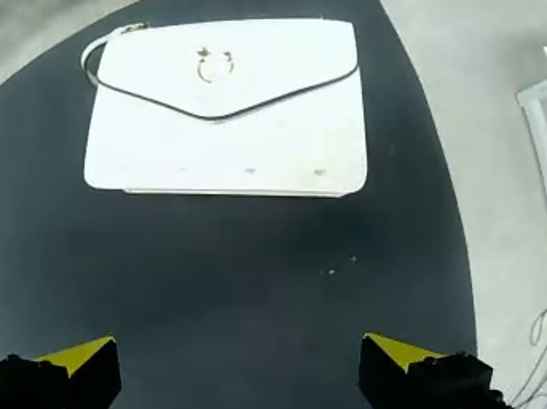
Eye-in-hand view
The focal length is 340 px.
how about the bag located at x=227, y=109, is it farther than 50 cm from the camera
nope
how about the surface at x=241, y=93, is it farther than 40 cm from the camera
nope
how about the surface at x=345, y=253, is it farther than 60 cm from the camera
nope
